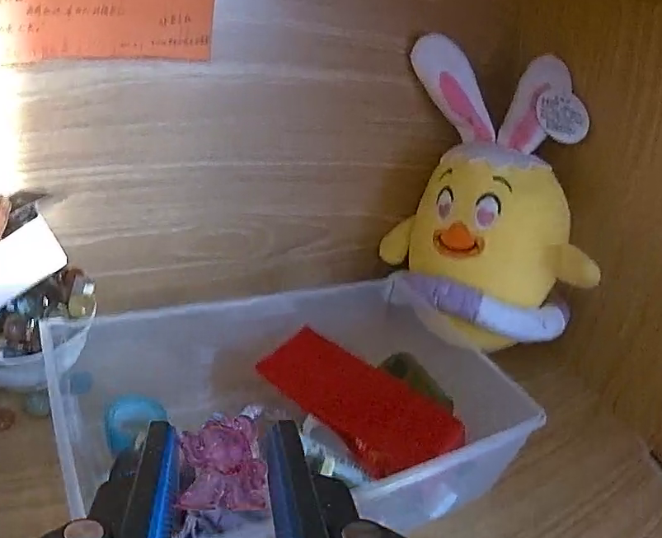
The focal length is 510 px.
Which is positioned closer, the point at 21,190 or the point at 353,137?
the point at 21,190

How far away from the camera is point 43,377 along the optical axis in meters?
0.268

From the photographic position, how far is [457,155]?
43.0 cm

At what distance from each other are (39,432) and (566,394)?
0.433 meters

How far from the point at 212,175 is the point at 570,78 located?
0.343m

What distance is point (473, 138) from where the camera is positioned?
449 millimetres

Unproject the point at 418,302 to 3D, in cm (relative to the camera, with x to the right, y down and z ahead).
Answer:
(6.4, 2.3, 36.4)

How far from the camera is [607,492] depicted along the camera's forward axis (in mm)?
324

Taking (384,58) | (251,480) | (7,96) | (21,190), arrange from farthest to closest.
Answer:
(384,58), (21,190), (7,96), (251,480)

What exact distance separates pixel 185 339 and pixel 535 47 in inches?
17.04

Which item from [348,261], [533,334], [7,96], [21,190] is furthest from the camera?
[348,261]

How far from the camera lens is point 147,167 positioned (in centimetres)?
35.3

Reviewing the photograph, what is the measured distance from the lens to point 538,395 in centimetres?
41.5

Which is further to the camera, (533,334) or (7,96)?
(533,334)

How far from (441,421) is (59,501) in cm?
22.5

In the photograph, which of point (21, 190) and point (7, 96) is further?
point (21, 190)

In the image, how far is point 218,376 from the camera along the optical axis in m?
0.329

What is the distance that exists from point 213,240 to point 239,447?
310 millimetres

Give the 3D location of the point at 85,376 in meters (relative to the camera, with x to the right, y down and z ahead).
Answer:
(-0.149, 0.066, 0.278)

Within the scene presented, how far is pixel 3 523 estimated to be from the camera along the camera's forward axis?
20.5cm

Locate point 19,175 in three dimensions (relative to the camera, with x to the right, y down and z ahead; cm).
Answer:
(-21.3, -7.0, 30.1)

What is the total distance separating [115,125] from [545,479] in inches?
15.80

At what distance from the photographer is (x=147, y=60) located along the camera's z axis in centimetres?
31.6
